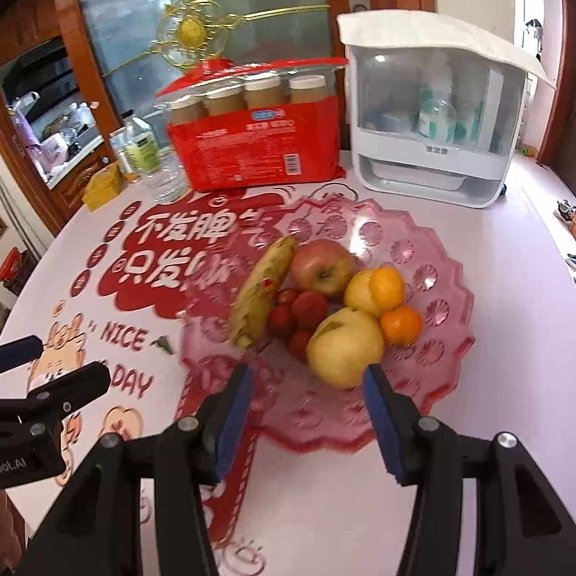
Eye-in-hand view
[request] If the banana is going to bump into the yellow apple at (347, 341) by moving sideways, it has to move which way in the picture, right or left?
[reply] Right.
[request] If a vertical line swept across the image from left to right, which would it hit last: the banana or the yellow apple?
[reply] The yellow apple.
[request] With the camera turning rightward, would whatever is at the centre of the current view leave the shot earlier or later than the orange at (400, 325)?
[reply] Earlier.
